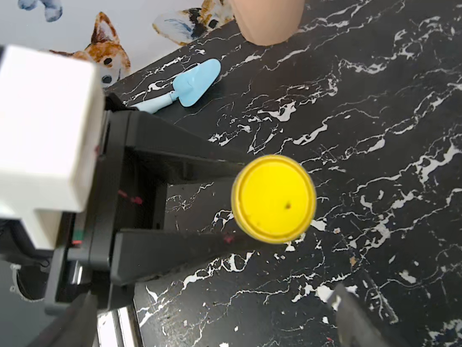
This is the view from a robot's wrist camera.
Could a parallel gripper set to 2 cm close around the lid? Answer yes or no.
No

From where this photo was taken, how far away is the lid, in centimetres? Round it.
11 cm from the camera.

